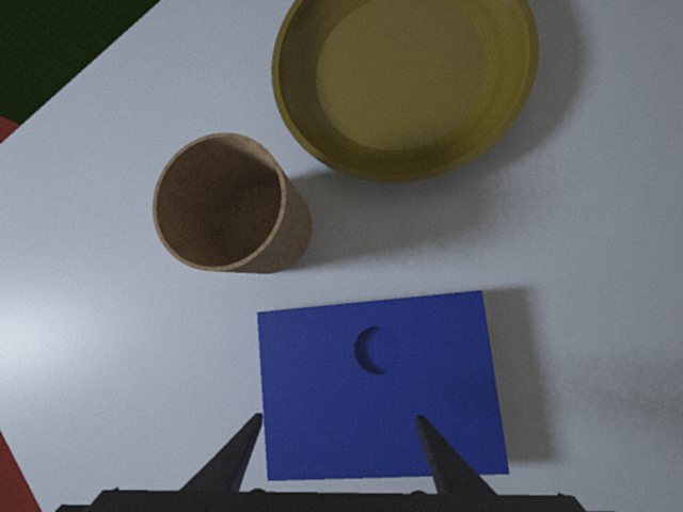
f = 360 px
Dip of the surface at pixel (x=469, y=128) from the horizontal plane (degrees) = 25
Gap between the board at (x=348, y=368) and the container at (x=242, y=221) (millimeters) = 19
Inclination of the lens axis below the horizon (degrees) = 79
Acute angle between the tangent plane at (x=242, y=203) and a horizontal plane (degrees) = 0
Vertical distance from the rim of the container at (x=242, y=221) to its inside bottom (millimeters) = 51
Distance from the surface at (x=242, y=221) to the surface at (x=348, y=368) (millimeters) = 95
